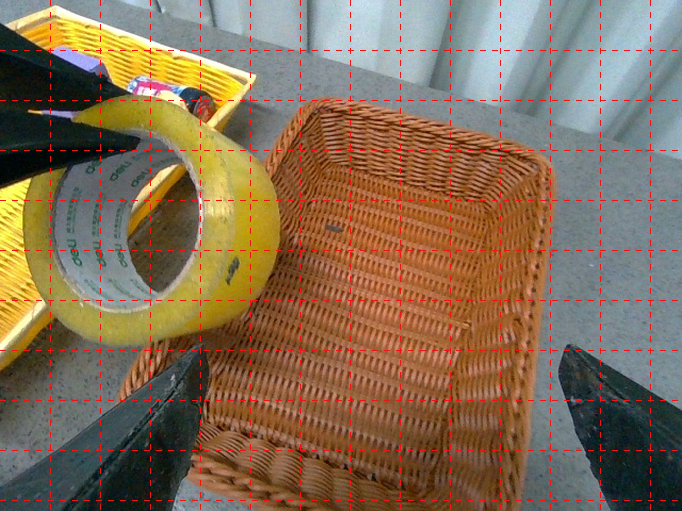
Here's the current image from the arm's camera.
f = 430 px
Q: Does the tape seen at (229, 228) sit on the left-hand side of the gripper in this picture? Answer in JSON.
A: {"estimate": true}
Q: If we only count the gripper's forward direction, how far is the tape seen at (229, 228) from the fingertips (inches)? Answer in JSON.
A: {"estimate_in": 3.1}
